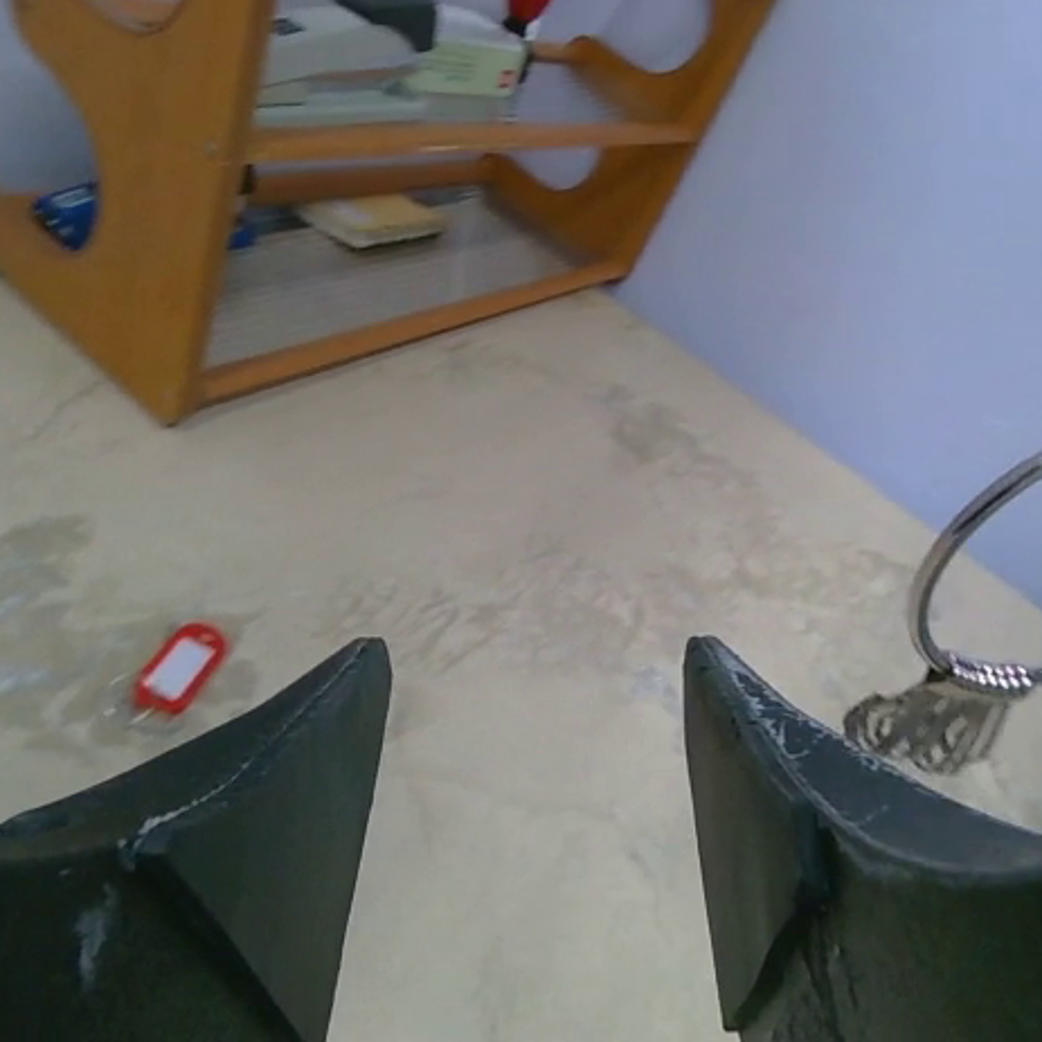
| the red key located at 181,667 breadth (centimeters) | 2.3 |
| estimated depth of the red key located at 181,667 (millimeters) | 358 |
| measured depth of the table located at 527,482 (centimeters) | 54.5 |
